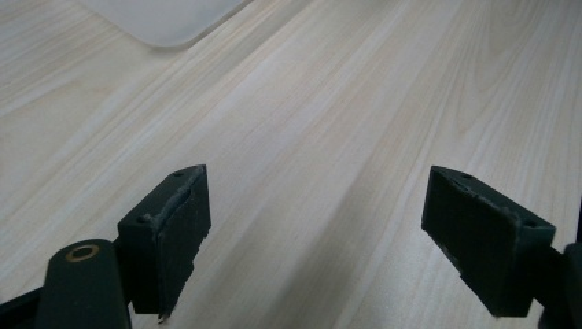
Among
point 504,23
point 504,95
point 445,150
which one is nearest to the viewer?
point 445,150

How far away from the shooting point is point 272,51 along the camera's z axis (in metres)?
0.182

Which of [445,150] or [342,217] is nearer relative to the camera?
[342,217]

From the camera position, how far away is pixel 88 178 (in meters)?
0.134

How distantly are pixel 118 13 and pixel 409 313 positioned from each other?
22.8cm

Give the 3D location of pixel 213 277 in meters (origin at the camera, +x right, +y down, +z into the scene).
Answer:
(-0.032, 0.046, 0.121)

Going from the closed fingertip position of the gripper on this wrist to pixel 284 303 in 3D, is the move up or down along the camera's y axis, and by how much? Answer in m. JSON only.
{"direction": "down", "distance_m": 0.049}

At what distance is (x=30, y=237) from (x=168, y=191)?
0.092 meters

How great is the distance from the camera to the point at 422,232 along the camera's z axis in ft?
0.459

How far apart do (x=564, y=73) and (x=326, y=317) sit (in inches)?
9.01

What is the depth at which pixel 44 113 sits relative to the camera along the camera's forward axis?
14.7 centimetres

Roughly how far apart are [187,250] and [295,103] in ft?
0.362

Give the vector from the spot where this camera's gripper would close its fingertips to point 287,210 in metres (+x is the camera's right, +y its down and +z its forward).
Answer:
(-0.011, 0.014, 0.024)

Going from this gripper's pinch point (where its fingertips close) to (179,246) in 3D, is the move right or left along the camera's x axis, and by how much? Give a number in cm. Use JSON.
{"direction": "left", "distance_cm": 3.6}

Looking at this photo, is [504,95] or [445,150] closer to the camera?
[445,150]

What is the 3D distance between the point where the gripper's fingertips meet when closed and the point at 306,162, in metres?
0.038

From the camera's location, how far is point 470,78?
0.191 metres

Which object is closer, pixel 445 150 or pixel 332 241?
pixel 332 241

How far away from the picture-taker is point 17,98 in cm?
14.9

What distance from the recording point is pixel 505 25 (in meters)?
0.221

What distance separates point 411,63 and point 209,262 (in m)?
0.168

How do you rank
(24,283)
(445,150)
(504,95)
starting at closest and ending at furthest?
(24,283), (445,150), (504,95)

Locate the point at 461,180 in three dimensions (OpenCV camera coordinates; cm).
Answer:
(4.8, 0.4, 8.4)

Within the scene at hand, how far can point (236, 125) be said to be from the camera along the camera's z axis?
6.12 inches

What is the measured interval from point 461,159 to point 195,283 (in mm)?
146

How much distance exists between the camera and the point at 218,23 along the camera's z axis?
188mm

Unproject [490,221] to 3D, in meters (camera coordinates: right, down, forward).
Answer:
(0.048, 0.014, 0.071)
